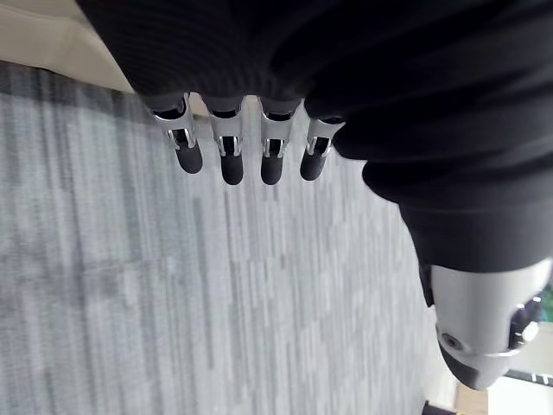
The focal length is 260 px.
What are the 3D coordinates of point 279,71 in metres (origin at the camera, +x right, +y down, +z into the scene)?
(-0.001, -0.035, 0.064)

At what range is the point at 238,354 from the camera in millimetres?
860

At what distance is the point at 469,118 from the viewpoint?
67mm

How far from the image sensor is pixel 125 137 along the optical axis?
0.616 metres

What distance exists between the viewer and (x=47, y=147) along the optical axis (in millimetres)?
496

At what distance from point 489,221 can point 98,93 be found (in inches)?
28.56

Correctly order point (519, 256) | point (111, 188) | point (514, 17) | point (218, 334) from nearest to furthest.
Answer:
point (514, 17)
point (519, 256)
point (111, 188)
point (218, 334)

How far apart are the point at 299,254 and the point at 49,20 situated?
104.0 centimetres

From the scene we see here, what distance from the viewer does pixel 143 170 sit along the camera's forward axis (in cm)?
64.5

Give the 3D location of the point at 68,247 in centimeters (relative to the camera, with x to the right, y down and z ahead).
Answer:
(-42.2, 6.3, 51.6)

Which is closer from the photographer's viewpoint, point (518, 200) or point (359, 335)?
point (518, 200)

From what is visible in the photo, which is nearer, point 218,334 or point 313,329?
point 218,334

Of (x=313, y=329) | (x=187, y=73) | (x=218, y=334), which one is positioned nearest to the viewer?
(x=187, y=73)

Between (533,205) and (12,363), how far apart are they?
27.62 inches

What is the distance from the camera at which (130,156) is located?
623mm

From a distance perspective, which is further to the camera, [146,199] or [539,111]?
[146,199]

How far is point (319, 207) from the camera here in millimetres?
1387

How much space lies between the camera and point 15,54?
37.5 cm

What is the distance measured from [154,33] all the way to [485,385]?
0.278 metres

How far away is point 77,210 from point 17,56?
271mm

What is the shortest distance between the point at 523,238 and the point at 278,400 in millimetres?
1148

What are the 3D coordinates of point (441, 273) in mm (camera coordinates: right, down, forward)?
(83, 31, 139)

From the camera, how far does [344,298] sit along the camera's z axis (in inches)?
61.09
